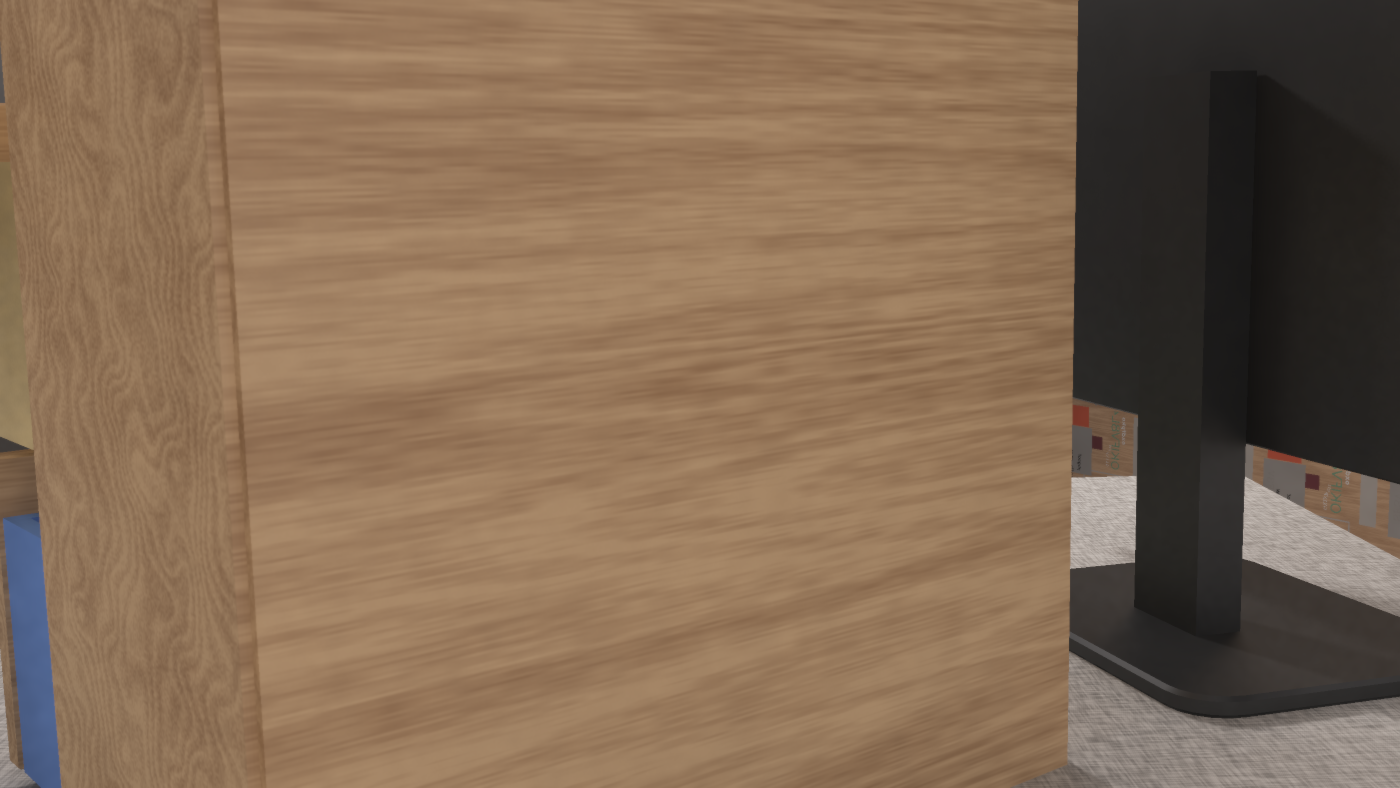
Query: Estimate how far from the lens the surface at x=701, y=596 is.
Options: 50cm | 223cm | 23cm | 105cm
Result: 50cm
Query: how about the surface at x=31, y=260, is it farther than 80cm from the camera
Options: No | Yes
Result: No
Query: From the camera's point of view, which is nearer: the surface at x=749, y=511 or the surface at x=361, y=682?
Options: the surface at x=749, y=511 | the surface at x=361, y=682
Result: the surface at x=361, y=682
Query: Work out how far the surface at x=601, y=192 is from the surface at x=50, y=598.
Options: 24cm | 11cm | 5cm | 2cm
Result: 24cm
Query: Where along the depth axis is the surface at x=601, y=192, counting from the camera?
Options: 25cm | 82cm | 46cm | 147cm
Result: 46cm
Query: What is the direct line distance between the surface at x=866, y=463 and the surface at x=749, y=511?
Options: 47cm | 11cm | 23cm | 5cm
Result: 5cm
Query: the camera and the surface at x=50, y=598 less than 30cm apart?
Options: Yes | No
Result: No
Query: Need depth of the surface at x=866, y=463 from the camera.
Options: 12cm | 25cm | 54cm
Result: 54cm
